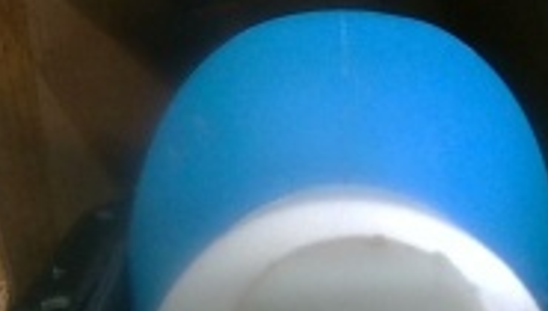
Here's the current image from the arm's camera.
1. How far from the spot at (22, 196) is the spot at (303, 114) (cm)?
4.2
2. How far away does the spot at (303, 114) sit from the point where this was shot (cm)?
7.2
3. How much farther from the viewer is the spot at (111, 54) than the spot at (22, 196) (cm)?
6.3
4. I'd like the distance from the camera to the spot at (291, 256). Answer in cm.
6.0
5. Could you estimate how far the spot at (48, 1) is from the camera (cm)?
10.2
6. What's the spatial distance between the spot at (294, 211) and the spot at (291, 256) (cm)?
0.4
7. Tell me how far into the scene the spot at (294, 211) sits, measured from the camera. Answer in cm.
6.1
